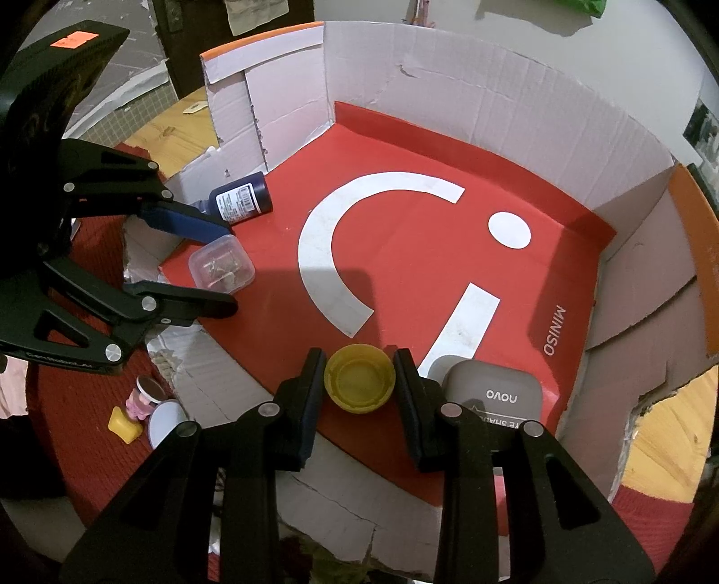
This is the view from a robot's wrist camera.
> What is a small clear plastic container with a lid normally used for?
It is used to store and protect small items.
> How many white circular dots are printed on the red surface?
One
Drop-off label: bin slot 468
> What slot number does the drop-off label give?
The drop-off label gives slot number 468.
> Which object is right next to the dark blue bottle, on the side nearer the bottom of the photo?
The small clear plastic container
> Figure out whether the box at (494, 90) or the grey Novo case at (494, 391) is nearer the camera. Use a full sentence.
Between the grey Novo case at (494, 391) and the box at (494, 90), the one more in the foreground is the grey Novo case.
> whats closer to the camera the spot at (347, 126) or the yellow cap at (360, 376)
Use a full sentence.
Of the spot at (347, 126) and the yellow cap at (360, 376), the shallower in depth is the yellow cap at (360, 376).
